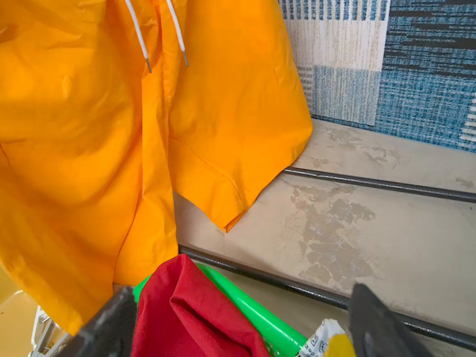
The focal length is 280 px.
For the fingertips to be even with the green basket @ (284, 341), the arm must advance 8.3 cm.
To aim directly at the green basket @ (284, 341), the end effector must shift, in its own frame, down.
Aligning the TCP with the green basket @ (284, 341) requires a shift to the right.
